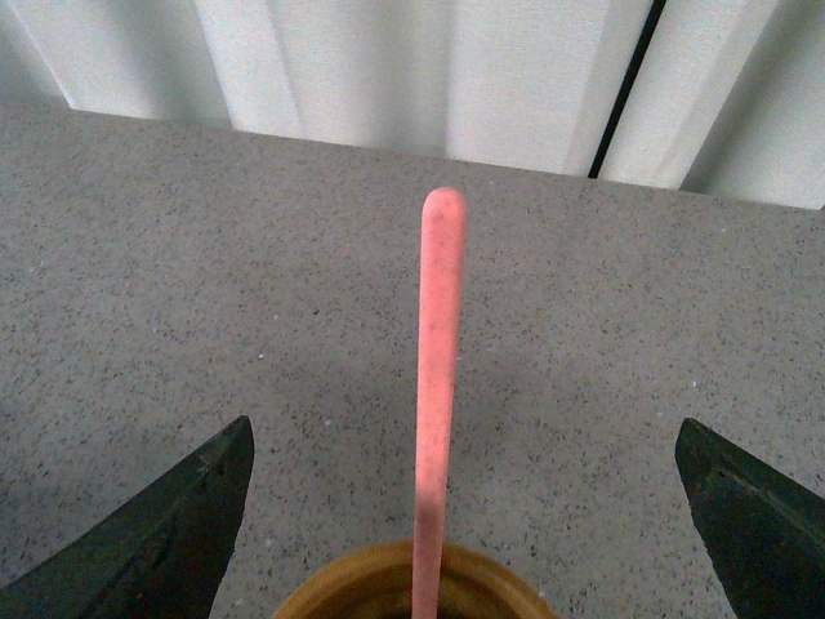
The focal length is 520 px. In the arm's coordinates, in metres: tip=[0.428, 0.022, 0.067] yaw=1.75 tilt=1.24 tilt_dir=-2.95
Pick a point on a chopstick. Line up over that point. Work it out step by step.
Chopstick: at (437, 387)
Where the gripper would land: (453, 431)
Error right in the image ≈ -0.004 m
Error up in the image ≈ 0.001 m
Image right, in the arm's axes = (cos(yaw), sin(yaw)) = (cos(1.75), sin(1.75)) = (-0.178, 0.984)
Image up, in the arm's axes = (-sin(yaw), cos(yaw)) = (-0.984, -0.178)
Move = error right × image right + error up × image up = -0.004 × (-0.178, 0.984) + 0.001 × (-0.984, -0.178) = (0.000, -0.004) m
New position = tip + move = (0.428, 0.022) + (0.000, -0.004) = (0.428, 0.018) m
Length of the move = √(0.000² + (-0.004)²) = 0.004 m
Lined up before moving (within 0.02 m)? 0.004 < 0.02, so yes
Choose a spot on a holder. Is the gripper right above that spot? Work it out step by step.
Holder: at (339, 587)
Where the gripper would land: (453, 431)
Error right in the image ≈ -0.025 m
Error up in the image ≈ -0.020 m
Image right, in the arm's axes = (cos(yaw), sin(yaw)) = (cos(1.75), sin(1.75)) = (-0.178, 0.984)
Image up, in the arm's axes = (-sin(yaw), cos(yaw)) = (-0.984, -0.178)
Move = error right × image right + error up × image up = -0.025 × (-0.178, 0.984) + (-0.020) × (-0.984, -0.178) = (0.024, -0.021) m
New position = tip + move = (0.428, 0.022) + (0.024, -0.021) = (0.452, 0.001) m
Length of the move = √(0.024² + (-0.021)²) = 0.032 m
Lined up (within 0.02 m)? 0.032 ≥ 0.02, so no
